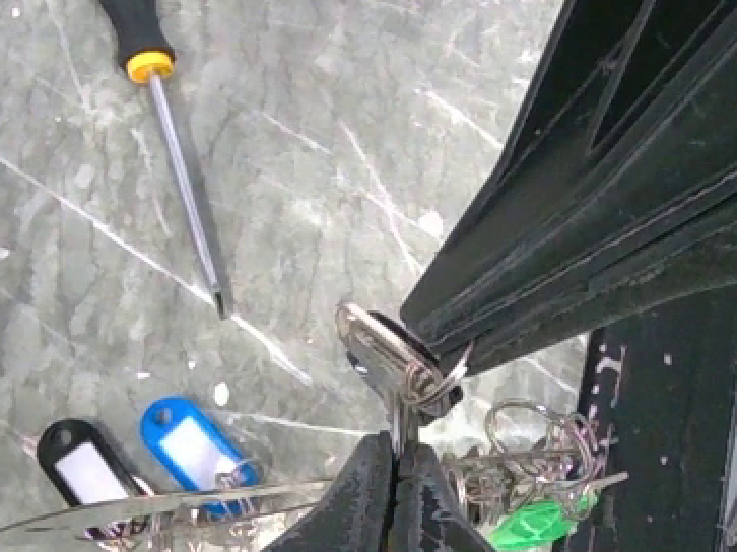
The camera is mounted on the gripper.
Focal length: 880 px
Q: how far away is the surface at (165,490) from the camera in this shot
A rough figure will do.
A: 31 cm
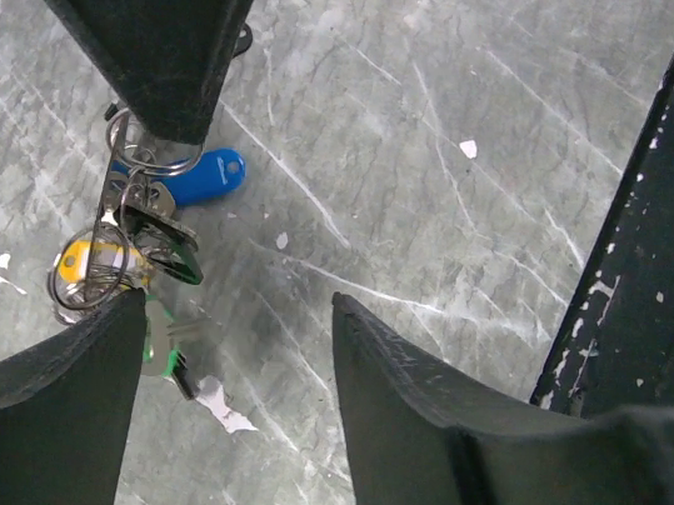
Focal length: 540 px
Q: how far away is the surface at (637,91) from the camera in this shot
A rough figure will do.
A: 30 cm
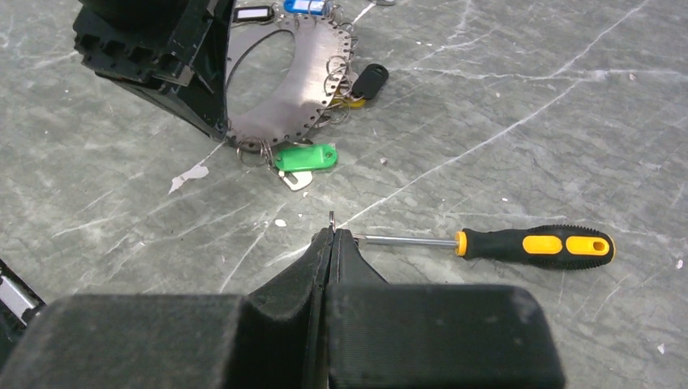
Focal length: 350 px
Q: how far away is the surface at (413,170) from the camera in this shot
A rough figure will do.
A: 28 cm
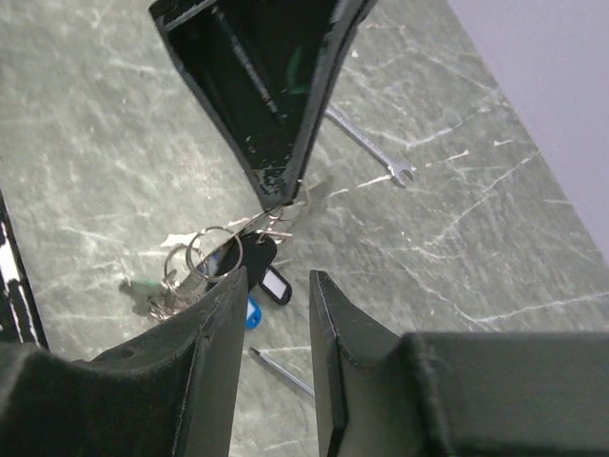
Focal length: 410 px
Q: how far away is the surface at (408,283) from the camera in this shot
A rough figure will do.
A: 46 cm
